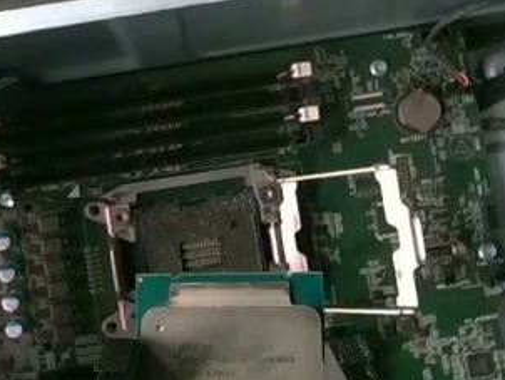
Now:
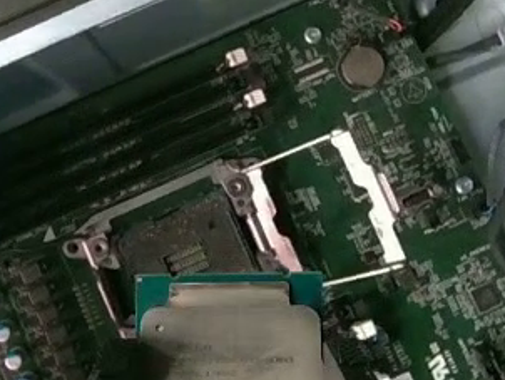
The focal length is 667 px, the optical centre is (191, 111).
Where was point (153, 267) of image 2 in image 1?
[167, 250]
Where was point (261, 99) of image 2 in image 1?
[315, 116]
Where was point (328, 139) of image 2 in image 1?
[372, 172]
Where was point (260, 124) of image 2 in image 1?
[307, 140]
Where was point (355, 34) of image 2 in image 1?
[419, 77]
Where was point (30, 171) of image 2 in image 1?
[73, 126]
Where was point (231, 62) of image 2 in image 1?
[295, 73]
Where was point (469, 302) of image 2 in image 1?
[462, 365]
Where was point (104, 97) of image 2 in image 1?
[162, 75]
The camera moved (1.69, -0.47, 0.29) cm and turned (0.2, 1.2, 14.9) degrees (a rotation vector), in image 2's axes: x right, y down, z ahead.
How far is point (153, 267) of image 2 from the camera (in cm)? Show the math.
Same point in image 1: (167, 250)
Lens distortion: small
Without the rotation = (167, 250) rotated by (-0.2, -1.2, -14.9) degrees = (190, 256)
Shift in x = 190 - 153 = 37 px
Pixels from centre = 190 - 191 = -1 px
Depth = (focal length × move right - pixels from centre × move ahead) / shift = (667 × 1.69 - (-1) × 0.29) / 37 = (1127.23 - (-0.29)) / 37 = 1127.52 / 37 = 30.5 cm
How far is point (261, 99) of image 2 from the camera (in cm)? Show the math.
Same point in image 1: (315, 116)
Lens distortion: small
Without the rotation = (315, 116) rotated by (-0.2, -1.2, -14.9) degrees = (298, 88)
Shift in x = 298 - 261 = 37 px
Pixels from centre = 298 - 191 = 107 px
Depth = (focal length × move right - pixels from centre × move ahead) / shift = (667 × 1.69 - 107 × 0.29) / 37 = (1127.23 - 31.03) / 37 = 1096.2 / 37 = 29.6 cm
